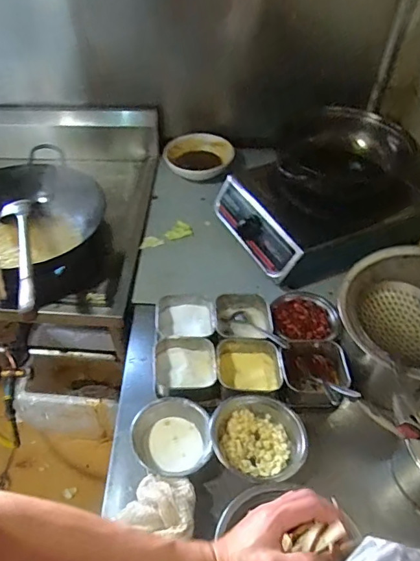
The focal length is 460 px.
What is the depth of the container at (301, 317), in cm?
85.8
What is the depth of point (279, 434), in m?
0.684
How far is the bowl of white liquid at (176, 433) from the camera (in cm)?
75.0
